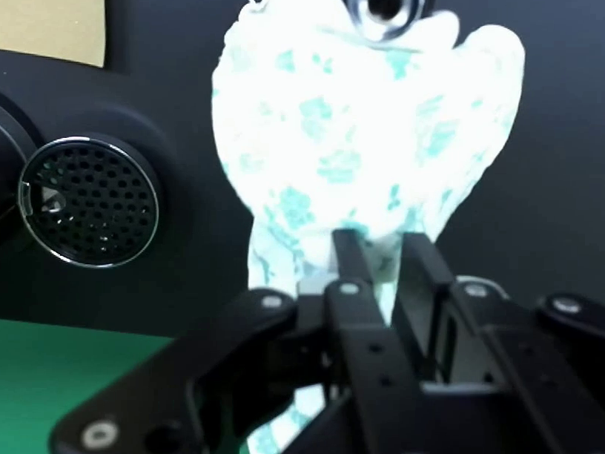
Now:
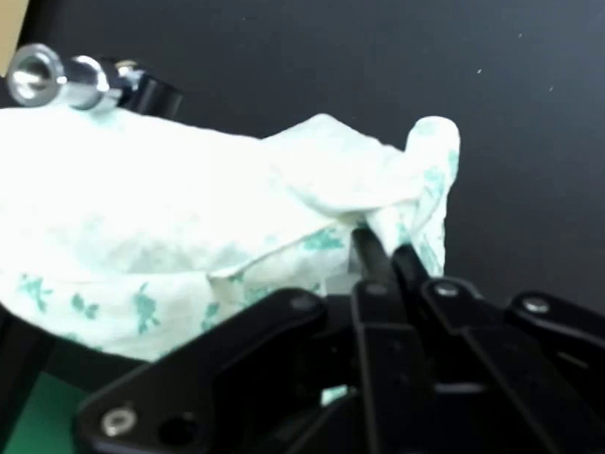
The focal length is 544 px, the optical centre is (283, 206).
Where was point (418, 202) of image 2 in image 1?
moved
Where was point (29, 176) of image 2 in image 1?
[332, 133]
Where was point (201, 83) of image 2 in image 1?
hidden
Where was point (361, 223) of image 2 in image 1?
moved
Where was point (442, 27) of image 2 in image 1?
out of view
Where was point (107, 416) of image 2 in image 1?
on the gripper
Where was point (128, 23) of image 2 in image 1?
out of view
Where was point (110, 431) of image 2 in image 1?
on the gripper
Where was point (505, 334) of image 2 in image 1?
on the gripper
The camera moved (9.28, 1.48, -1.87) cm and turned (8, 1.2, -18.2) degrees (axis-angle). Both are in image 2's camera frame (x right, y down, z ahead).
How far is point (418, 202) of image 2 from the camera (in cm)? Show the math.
In image 1: it moved, so can't triangulate
Depth by eye ≈ 16.3 cm
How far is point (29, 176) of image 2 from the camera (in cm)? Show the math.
In image 1: (332, 133)
Lens distortion: small
With the camera's turn undone = (332, 133) rotated by (-8, -1.2, 18.2) degrees = (329, 225)
Shift in x = 329 − 29 = 300 px
Pixels from centre = 329 − 283 = 46 px
Depth = (focal length × move right − pixels from centre × move ahead) / shift = (544 × 9.28 − 46 × (-1.87)) / 300 = (5048.32 − (-86.02)) / 300 = 5134.34 / 300 = 17.1 cm
